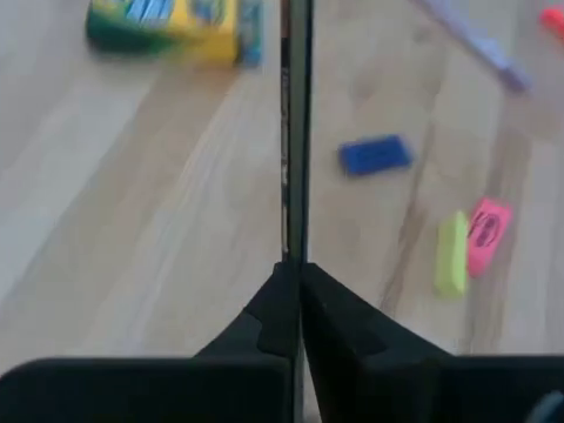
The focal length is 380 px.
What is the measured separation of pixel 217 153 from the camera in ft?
0.771

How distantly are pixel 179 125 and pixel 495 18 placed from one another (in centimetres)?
27.9

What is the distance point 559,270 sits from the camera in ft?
0.771

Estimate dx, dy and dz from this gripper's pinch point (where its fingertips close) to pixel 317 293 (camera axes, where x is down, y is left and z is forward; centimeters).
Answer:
(-0.2, -0.3, -2.5)

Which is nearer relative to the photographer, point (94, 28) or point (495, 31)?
point (94, 28)

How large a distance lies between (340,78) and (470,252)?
0.145m

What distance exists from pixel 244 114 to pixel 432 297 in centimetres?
16.0

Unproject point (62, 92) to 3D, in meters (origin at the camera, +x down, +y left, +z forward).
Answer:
(-0.077, 0.141, 0.237)

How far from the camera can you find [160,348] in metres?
0.186

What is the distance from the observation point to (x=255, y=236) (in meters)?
0.217

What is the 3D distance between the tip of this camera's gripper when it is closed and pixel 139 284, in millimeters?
119

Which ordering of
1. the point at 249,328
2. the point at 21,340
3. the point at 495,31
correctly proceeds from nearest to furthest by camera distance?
the point at 249,328 → the point at 21,340 → the point at 495,31

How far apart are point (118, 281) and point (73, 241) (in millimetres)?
34

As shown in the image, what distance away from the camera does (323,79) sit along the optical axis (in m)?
0.271

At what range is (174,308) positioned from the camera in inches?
7.64

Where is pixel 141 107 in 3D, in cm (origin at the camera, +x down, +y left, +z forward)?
(-6.7, 9.0, 24.1)

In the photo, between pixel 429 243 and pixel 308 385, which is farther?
pixel 429 243

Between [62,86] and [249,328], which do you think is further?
[62,86]

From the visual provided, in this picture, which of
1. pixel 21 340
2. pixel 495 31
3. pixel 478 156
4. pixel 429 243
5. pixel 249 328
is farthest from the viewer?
pixel 495 31

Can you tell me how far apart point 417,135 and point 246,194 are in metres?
0.126

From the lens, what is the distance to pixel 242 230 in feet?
0.711

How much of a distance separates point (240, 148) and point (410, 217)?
113 mm

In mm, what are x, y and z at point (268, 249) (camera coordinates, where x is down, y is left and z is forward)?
(21, 8, 214)

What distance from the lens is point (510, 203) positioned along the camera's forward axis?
0.250 meters

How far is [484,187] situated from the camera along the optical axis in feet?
0.828

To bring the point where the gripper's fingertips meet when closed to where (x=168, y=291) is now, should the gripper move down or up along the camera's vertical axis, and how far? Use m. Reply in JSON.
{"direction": "down", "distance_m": 0.022}

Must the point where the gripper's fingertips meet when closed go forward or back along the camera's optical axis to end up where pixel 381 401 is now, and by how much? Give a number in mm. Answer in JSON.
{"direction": "back", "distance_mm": 58}
